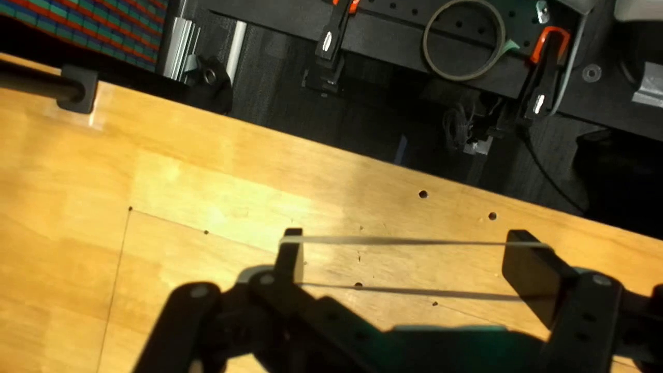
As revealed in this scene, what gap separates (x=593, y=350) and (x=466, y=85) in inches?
16.09

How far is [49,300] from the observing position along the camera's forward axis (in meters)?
0.504

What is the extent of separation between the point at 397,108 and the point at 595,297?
4.349 feet

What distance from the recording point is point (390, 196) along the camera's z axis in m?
0.447

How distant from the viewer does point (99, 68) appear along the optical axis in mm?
991

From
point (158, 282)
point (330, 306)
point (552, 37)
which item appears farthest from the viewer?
point (158, 282)

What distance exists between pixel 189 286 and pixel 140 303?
449 millimetres

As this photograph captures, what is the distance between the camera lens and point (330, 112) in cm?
142.1

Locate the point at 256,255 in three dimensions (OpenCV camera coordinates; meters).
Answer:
(-0.095, 0.082, 0.467)

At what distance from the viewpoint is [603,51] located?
426 mm

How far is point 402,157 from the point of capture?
1395 millimetres

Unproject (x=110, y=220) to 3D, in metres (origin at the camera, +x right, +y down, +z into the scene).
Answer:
(-0.285, 0.041, 0.486)

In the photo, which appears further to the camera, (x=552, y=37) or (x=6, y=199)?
(x=6, y=199)

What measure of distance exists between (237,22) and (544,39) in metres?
1.279

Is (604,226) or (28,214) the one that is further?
(28,214)

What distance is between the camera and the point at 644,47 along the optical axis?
407mm

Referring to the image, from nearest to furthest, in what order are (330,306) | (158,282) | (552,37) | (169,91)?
(330,306), (552,37), (158,282), (169,91)

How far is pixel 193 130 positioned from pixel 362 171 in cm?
21.3

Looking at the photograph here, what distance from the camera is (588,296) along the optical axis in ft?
0.337

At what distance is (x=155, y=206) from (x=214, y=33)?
1199mm

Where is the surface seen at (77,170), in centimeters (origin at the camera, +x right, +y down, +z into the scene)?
(-32.7, -2.4, 48.7)

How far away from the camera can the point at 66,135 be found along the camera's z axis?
0.486m

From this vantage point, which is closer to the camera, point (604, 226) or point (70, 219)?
point (604, 226)
